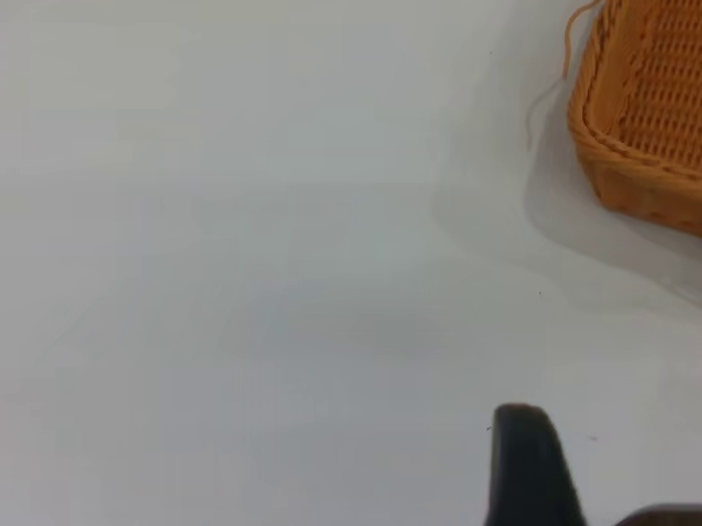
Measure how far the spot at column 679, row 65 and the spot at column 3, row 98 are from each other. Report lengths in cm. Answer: About 48.0 centimetres apart.
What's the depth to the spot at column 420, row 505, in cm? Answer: 45.5 centimetres or so.
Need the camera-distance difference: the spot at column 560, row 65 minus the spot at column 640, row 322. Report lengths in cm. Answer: That's about 9.9 centimetres.
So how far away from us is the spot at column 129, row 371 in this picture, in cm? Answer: The depth is 50.0 centimetres.
